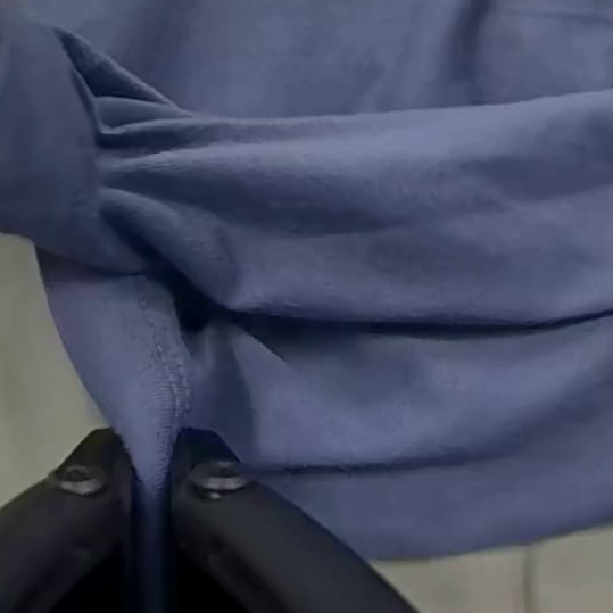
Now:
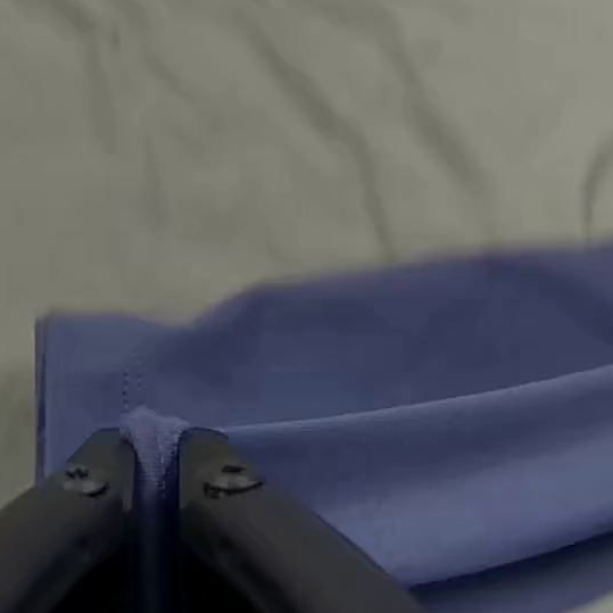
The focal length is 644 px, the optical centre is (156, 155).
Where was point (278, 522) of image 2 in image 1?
on the gripper
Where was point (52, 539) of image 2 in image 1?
on the gripper
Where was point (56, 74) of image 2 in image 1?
out of view
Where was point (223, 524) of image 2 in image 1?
on the gripper
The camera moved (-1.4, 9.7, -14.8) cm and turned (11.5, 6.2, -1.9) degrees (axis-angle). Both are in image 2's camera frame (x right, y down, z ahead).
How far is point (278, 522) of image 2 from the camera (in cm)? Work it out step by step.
In image 1: it moves with the camera, so can't triangulate
Depth: about 7.5 cm
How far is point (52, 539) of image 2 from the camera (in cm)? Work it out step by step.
In image 1: it moves with the camera, so can't triangulate
Depth: about 7.3 cm
